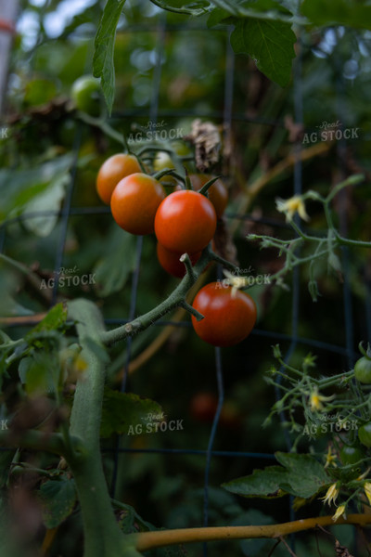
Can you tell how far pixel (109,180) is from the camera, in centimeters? Approx. 39.4 centimetres.
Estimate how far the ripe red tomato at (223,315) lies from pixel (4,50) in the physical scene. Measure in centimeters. Approx. 28.7 centimetres.
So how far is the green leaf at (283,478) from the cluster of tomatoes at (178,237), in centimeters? Approx. 12.5 centimetres.
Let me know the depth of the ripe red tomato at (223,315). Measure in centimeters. Approx. 35.6 centimetres.
